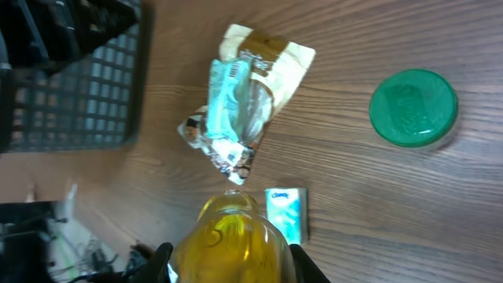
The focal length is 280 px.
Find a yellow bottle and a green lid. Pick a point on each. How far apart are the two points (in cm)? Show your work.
Yellow bottle: pixel (231, 269), depth ≈ 7.6 cm
Green lid: pixel (413, 101), depth ≈ 23.4 cm
Gap across the image ≈ 16.6 cm
Depth gap = 23.4 - 7.6 = 15.8 cm
Total distance = √(gap across the image² + depth gap²) = √(16.6² + 15.8²) = 22.9 cm
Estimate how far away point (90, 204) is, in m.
0.825
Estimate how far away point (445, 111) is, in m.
0.220
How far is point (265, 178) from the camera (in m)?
0.429
